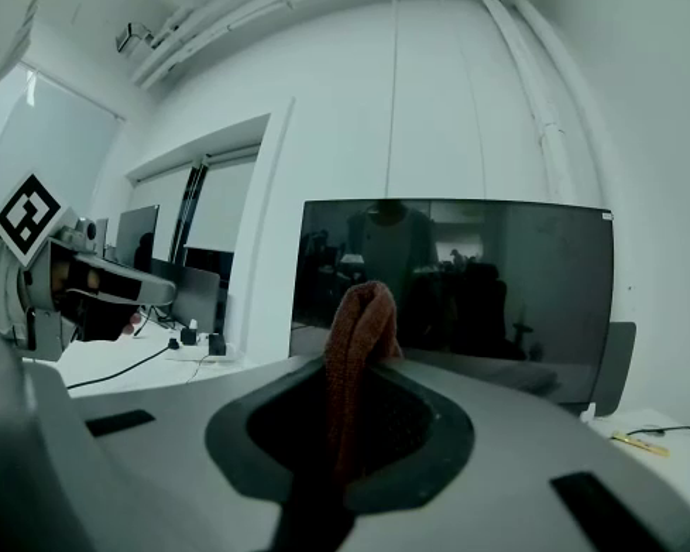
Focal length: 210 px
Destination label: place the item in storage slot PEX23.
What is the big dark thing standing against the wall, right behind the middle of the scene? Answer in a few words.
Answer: A large switched-off screen.
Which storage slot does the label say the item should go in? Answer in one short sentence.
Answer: The item should go in storage slot PEX23.
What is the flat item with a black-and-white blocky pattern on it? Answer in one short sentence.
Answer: It is a square fiducial marker tag.
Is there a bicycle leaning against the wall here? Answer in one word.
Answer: No
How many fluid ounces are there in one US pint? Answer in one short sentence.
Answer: There are 16 US fluid ounces in one US pint.
Which sits closer to the camera, the cloth at (359, 336) or the spot at (263, 69), in this frame?
Answer: cloth at (359, 336)
